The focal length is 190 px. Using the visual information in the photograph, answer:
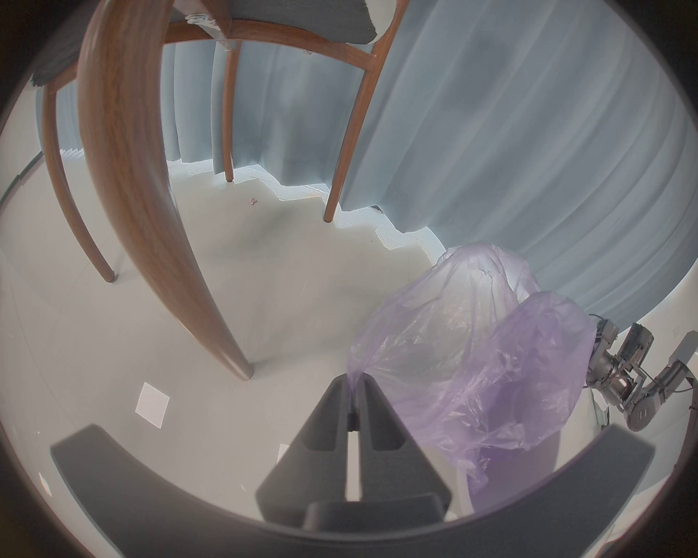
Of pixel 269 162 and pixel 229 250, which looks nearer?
pixel 229 250

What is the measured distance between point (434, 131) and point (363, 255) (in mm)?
366

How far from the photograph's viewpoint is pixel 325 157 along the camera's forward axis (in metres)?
0.486

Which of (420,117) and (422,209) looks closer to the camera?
(420,117)

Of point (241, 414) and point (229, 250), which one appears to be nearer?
point (241, 414)

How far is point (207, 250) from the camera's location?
353mm

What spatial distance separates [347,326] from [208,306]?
29.2 centimetres

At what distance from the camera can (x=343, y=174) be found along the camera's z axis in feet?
1.297

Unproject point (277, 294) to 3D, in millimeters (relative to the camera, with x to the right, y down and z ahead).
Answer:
(-141, 30, 358)

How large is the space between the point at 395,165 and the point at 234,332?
0.524 metres

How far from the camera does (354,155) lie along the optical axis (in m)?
0.384

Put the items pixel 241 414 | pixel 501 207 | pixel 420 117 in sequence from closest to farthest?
pixel 241 414 → pixel 420 117 → pixel 501 207

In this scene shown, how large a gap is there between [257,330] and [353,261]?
0.910ft

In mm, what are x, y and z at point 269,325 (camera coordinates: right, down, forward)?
(-144, 84, 321)

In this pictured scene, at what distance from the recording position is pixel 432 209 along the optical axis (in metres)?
0.504

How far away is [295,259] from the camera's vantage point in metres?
0.417

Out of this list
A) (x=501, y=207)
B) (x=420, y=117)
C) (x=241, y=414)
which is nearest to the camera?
(x=241, y=414)

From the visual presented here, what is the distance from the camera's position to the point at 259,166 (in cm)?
56.0

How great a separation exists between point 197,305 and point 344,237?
440 millimetres

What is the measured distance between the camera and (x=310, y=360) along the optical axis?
12.33 inches

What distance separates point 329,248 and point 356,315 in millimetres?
186

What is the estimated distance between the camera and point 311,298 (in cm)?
37.9

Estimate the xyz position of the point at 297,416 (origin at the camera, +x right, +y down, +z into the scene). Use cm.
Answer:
(-8.3, 22.2, 25.5)
